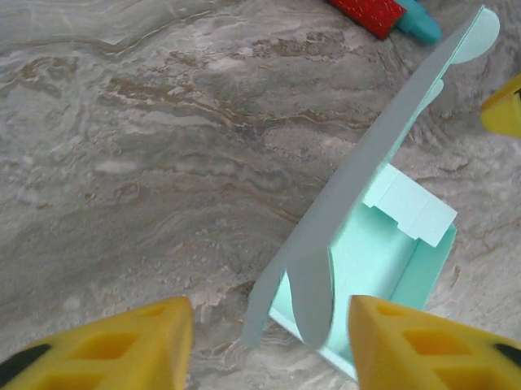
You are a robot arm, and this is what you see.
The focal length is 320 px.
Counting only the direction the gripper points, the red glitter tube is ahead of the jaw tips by 36.2 cm.
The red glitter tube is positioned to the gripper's right.
